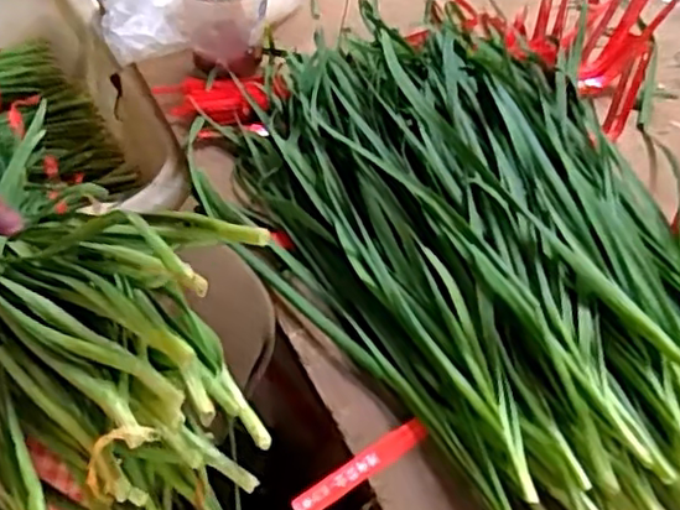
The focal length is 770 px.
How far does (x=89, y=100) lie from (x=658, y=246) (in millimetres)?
590

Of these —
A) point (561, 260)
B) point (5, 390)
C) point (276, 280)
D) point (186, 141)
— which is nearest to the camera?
point (5, 390)

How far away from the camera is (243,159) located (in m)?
0.573

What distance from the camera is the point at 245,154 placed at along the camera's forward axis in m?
0.575

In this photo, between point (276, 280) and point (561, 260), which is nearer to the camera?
point (561, 260)

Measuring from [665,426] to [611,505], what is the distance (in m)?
0.046

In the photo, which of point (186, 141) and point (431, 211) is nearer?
point (431, 211)

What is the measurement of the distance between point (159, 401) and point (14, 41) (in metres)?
0.705

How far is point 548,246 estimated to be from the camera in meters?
0.437

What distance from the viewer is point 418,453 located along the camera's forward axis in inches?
16.66

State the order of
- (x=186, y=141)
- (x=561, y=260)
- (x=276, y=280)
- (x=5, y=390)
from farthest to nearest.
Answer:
(x=186, y=141), (x=276, y=280), (x=561, y=260), (x=5, y=390)

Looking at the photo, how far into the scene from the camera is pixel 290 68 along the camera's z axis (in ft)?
2.062

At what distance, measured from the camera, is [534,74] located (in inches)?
24.36

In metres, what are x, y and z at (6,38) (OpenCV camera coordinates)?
(-0.383, -0.248, 0.837)

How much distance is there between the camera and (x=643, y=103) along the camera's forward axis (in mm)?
627

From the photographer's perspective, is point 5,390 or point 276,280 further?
point 276,280

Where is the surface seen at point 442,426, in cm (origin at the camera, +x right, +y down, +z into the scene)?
(5.2, 8.6, 42.1)

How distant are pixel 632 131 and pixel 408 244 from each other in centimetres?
25.1

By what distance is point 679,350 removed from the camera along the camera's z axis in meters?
0.374

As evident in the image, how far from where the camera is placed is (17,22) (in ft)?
2.730

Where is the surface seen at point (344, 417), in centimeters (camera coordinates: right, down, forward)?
(0.1, 8.5, 43.0)

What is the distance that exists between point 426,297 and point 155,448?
7.10 inches

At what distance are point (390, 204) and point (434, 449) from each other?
152 mm
